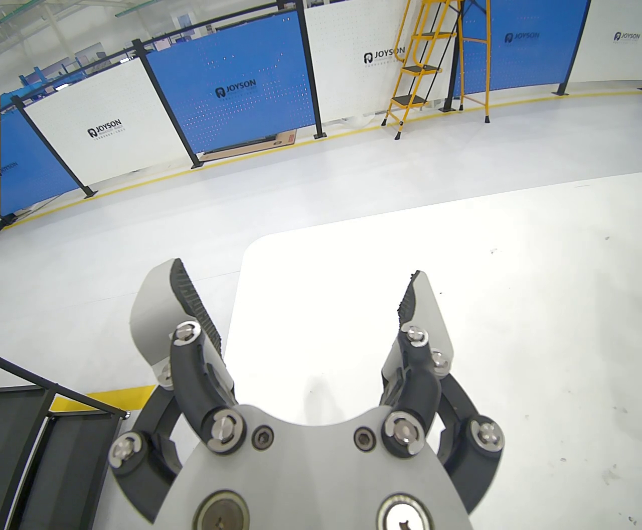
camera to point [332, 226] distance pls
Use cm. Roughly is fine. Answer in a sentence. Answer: From the viewpoint of this photo, point [332, 226] is 43 cm away.
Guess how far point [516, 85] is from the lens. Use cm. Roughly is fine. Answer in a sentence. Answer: Point [516, 85] appears at a camera distance of 235 cm.
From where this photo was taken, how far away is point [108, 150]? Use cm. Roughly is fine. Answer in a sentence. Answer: From where the picture was taken, point [108, 150] is about 232 cm away.
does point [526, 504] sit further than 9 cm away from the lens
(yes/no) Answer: yes
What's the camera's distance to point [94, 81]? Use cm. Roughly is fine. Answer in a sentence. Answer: The distance between the lens and point [94, 81] is 190 cm.
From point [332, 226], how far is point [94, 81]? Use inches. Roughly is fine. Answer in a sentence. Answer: A string stretched from point [332, 226] to point [94, 81] would measure 115 in.
